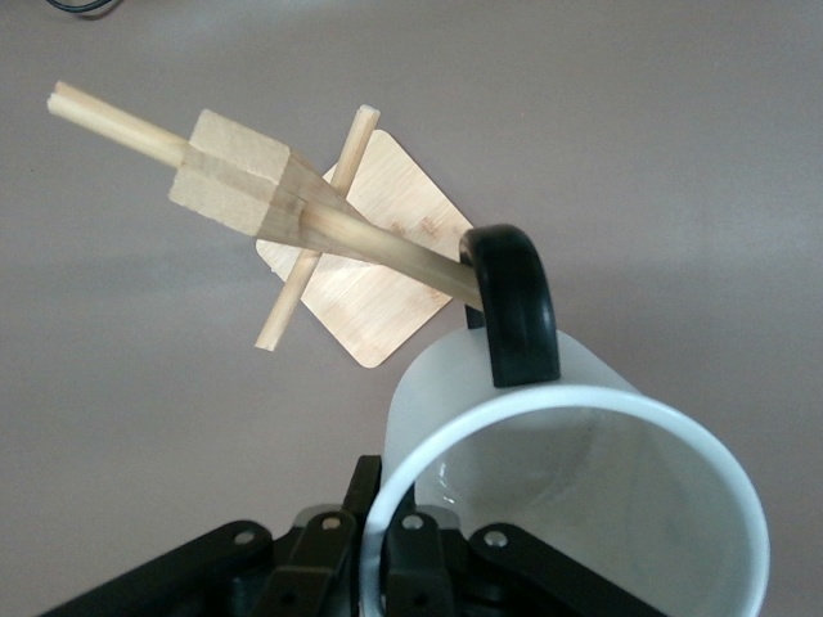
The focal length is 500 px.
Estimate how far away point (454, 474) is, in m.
0.194
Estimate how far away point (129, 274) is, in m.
0.472
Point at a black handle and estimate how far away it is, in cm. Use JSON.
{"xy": [516, 310], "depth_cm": 10.9}
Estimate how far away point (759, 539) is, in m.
0.115
